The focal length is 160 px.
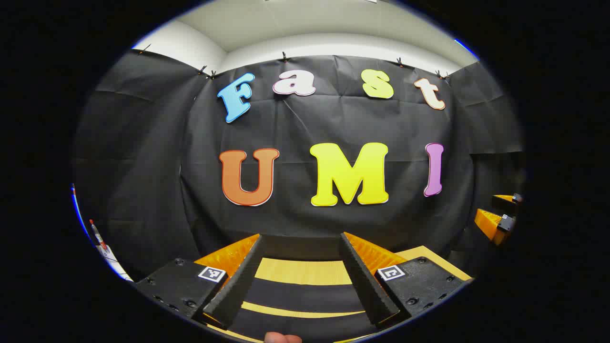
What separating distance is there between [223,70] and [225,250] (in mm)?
1330

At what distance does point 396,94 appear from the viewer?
72.4 cm

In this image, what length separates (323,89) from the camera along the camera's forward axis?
2.486 feet

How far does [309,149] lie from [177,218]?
847 millimetres

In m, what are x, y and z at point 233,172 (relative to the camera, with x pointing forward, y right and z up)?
(0.717, -0.359, 0.010)

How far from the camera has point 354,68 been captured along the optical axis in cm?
75.1

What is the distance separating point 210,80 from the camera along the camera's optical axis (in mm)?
767

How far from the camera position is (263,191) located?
27.85 inches

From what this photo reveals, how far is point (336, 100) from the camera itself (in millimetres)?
740

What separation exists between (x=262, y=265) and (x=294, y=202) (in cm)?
39.5

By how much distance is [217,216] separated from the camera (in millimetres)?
698

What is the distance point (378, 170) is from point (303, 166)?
36.6 cm

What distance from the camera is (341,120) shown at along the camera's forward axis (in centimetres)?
72.8

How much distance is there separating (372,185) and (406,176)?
0.708 ft

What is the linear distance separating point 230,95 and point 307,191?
0.825 meters

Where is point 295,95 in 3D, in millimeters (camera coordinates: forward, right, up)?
(738, -47, 491)

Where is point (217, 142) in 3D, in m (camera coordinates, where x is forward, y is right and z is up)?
(0.744, -0.489, 0.203)

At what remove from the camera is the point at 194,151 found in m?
0.710
